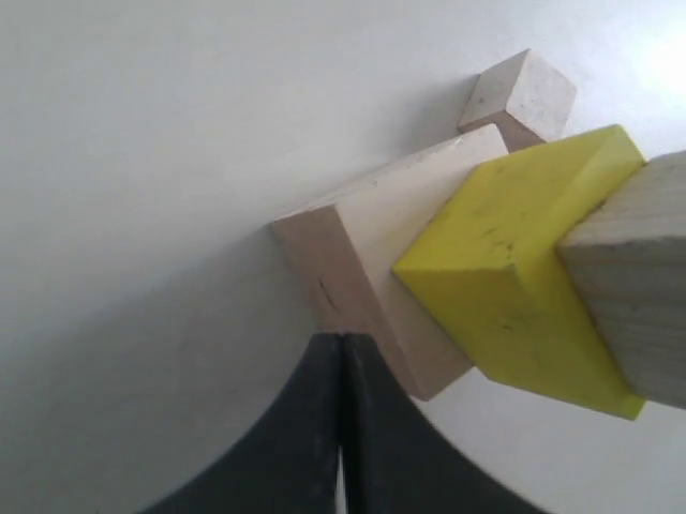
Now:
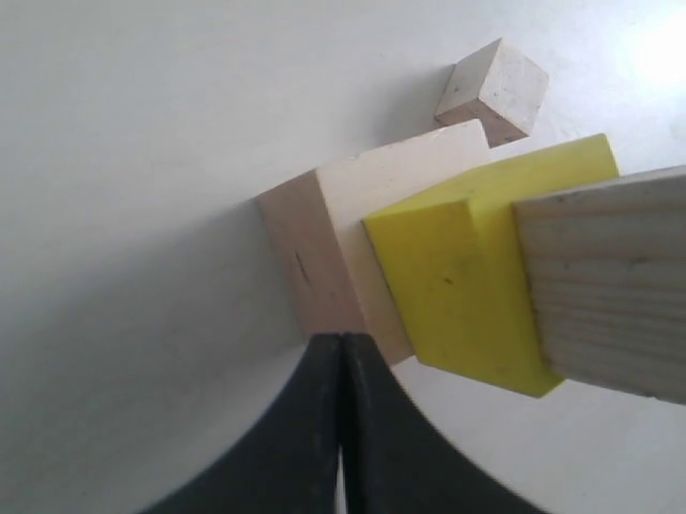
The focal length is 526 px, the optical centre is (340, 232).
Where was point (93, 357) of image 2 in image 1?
[105, 379]
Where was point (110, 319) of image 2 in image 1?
[123, 339]
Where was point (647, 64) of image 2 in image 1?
[674, 75]
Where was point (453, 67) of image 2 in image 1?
[478, 78]
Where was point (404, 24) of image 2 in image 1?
[427, 33]
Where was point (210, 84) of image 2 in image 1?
[228, 95]
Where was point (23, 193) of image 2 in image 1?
[34, 208]
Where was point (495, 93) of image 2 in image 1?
[522, 105]
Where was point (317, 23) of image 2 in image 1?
[338, 32]
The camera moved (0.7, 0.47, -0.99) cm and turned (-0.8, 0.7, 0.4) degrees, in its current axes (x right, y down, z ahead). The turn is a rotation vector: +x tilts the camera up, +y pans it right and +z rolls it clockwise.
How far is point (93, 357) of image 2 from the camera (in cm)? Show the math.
Match in image 1: (105, 379)
Lens distortion: small
Without the rotation = (105, 379) rotated by (0.8, -0.7, -0.4) degrees = (99, 374)
Disparity in y = 374 - 357 = 17 px
Pixels from centre = 374 - 232 = 142 px
Depth = (focal length * move down - pixels from centre * move ahead) / disparity = (526 * 0.47 - 142 * (-0.99)) / 17 = (247.22 - (-140.58)) / 17 = 387.8 / 17 = 22.8 cm
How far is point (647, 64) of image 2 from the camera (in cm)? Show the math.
Match in image 1: (674, 75)
Lens distortion: small
Without the rotation = (674, 75) rotated by (0.8, -0.7, -0.4) degrees = (665, 66)
Disparity in x = 665 - 647 = 18 px
Pixels from centre = 665 - 340 = 325 px
Depth = (focal length * move right - pixels from centre * move ahead) / disparity = (526 * 0.7 - 325 * (-0.99)) / 18 = (368.2 - (-321.75)) / 18 = 689.95 / 18 = 38.3 cm
